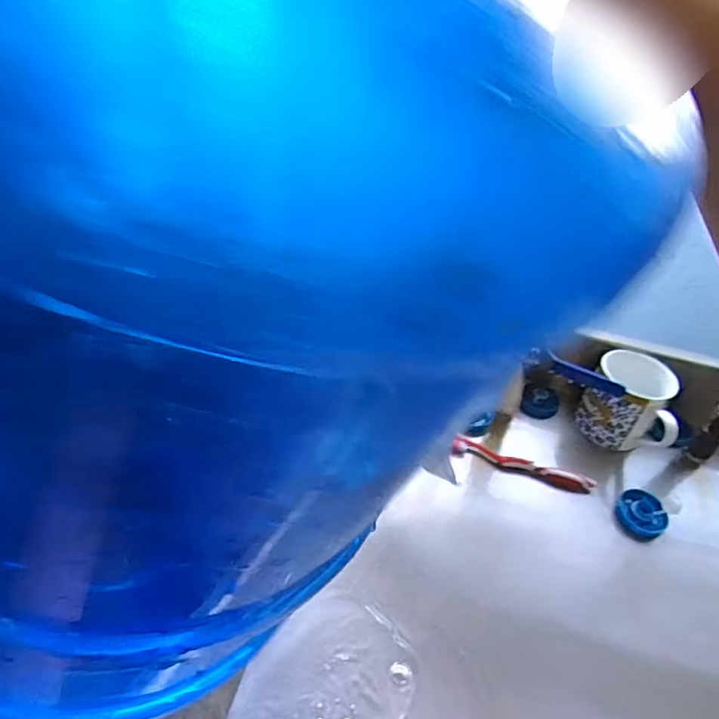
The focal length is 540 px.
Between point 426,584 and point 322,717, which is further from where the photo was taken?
point 426,584

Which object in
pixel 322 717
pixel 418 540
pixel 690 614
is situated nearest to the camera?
pixel 322 717

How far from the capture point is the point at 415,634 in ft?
1.659

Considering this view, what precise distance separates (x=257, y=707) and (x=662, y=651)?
20.66 inches

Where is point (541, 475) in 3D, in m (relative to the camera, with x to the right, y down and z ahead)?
(0.219, 0.139, 0.646)

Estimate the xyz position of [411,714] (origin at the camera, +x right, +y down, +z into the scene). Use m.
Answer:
(0.045, 0.305, 0.462)

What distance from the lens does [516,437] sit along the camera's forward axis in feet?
3.094

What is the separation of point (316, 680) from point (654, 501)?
1.386 ft

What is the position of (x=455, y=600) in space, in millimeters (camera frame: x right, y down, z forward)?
(94, 238, 529)

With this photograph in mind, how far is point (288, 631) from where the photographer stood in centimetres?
49.4

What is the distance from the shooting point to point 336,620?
50.9 centimetres

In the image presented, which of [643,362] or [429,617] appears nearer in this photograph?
[429,617]

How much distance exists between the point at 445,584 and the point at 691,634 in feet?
1.187

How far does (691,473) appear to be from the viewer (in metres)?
0.698

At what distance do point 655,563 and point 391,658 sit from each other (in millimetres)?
409

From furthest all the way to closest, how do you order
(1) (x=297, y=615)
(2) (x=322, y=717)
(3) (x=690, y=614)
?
(3) (x=690, y=614) → (1) (x=297, y=615) → (2) (x=322, y=717)

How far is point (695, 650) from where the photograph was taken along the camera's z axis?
0.659 metres

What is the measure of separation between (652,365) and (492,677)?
0.424m

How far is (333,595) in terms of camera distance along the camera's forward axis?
20.66 inches

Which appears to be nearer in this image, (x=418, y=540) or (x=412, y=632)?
(x=412, y=632)

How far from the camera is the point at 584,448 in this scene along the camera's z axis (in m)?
0.719

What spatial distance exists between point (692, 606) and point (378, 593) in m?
0.426

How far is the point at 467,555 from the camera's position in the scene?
1.915 feet
